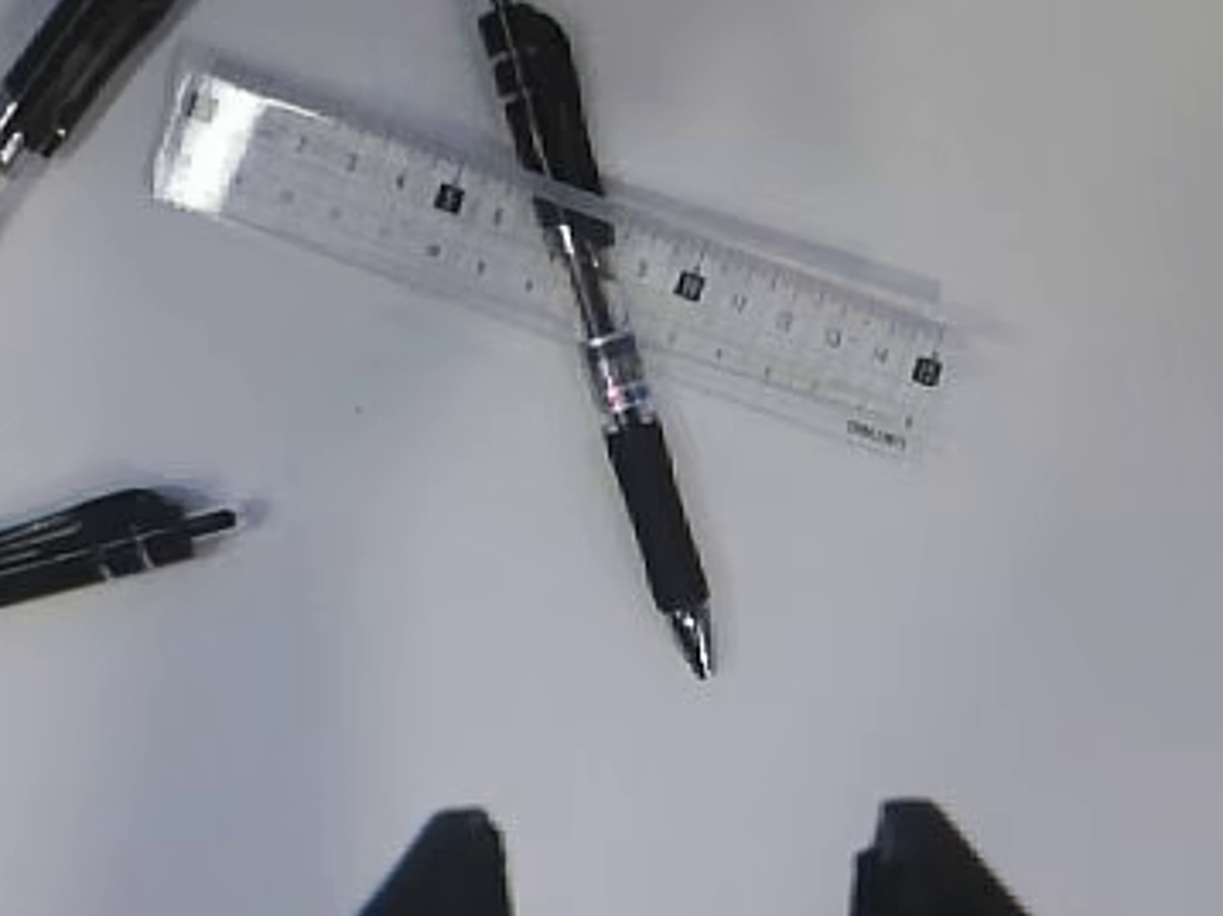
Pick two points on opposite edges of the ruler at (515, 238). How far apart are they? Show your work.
Actual span ≈ 16.0 cm
Edge pixels: (169, 123), (947, 383)
Span in the image = √((947 - 169)² + (383 - 123)²) = 820 px
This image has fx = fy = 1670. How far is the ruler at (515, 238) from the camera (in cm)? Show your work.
Distance from the camera = focal length × actual span / span in the image = 1670 × 16.0 / 820 = 32.6 cm
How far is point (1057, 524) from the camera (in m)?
0.36
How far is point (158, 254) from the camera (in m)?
0.33
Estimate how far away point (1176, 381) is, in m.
0.36
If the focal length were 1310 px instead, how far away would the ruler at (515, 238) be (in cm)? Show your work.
Distance from the camera = focal length × actual span / span in the image = 1310 × 16.0 / 820 = 25.6 cm
